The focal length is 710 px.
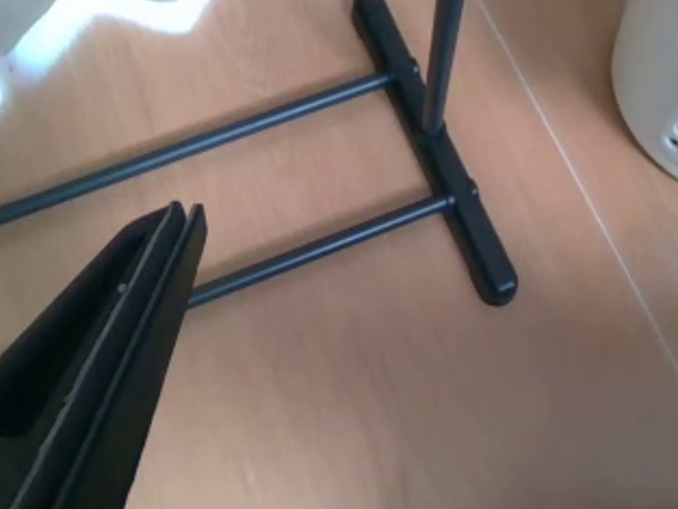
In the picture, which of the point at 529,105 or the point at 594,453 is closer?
the point at 594,453

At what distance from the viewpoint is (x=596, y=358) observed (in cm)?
71.4

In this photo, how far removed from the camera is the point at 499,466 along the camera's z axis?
27.02 inches

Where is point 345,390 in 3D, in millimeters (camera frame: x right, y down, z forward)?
(8, 137, 718)

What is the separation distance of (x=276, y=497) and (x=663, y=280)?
0.459m

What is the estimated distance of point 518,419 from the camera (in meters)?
0.700

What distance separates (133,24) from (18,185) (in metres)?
0.230

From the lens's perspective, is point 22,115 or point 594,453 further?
point 22,115

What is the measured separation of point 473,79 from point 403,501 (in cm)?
47.5

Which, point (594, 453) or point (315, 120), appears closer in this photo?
point (594, 453)

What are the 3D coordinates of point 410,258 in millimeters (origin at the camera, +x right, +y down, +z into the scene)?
(78, 4, 757)

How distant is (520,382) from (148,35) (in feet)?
1.909

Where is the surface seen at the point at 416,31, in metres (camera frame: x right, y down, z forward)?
(0.094, -0.267, 0.844)

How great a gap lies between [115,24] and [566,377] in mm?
653

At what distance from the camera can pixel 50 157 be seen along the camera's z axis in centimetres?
81.4

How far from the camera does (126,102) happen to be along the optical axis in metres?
0.831

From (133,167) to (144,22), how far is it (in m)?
0.197

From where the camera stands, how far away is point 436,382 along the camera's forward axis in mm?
716

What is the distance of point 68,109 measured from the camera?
832mm

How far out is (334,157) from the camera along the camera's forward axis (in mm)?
799

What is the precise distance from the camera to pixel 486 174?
2.573 ft
